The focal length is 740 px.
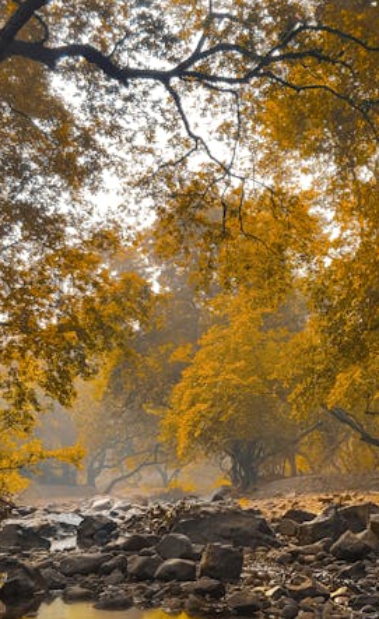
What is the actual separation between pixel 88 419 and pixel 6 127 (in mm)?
45406

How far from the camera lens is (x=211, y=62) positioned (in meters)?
13.2

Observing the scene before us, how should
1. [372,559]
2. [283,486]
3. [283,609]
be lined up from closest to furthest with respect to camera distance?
1. [283,609]
2. [372,559]
3. [283,486]

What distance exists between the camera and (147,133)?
14.9 meters

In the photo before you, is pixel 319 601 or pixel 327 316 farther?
pixel 327 316

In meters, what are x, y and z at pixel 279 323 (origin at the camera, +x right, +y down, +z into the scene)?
(4.57, 0.70, 37.38)

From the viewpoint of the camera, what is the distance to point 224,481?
161ft

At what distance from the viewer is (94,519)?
1641 centimetres

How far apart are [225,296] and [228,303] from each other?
39 centimetres

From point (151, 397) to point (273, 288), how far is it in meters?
27.2

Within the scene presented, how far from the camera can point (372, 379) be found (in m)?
24.0

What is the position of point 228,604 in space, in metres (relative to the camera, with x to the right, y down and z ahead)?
(0.41, 3.04, 7.64)

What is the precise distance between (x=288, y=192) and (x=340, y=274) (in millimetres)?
5061

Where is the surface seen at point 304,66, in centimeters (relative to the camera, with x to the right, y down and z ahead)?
(202, -429, 1287)

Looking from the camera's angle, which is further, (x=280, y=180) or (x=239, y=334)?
(x=239, y=334)

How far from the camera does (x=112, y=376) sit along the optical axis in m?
41.3

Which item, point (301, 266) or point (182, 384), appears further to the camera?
point (182, 384)

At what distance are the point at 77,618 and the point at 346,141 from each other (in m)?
9.35

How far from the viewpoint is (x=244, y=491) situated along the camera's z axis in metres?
31.8

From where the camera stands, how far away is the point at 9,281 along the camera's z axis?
16871mm

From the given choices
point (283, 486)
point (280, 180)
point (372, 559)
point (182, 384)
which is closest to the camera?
point (372, 559)

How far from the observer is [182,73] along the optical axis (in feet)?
40.4

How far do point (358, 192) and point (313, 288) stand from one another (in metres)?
6.93
